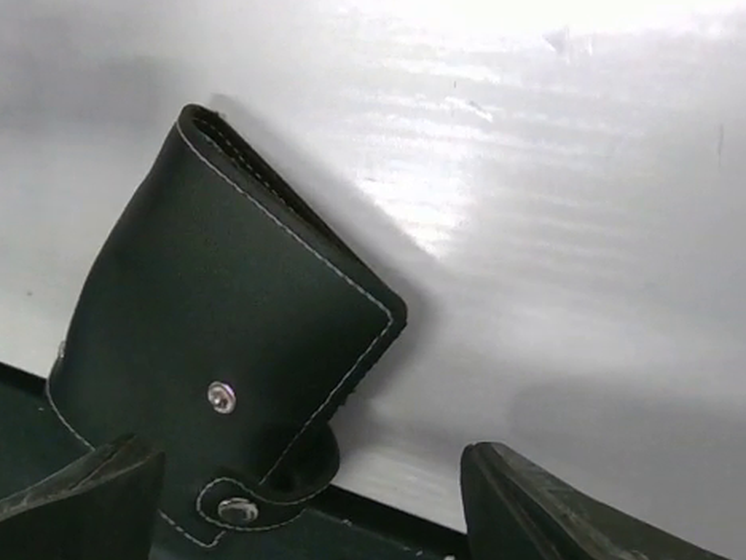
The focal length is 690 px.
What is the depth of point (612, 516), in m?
0.099
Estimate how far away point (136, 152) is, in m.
0.189
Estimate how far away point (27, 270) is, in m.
0.226
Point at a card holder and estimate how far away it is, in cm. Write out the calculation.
Location: (238, 319)
Opposite edges: (109, 237), (338, 459)
Span in pixels = sqrt((338 - 109)**2 + (459 - 237)**2) = 319 px
Real span ~ 8.4 cm
Depth = focal length * real span / span in pixels = 690 * 8.4 / 319 = 18.2 cm
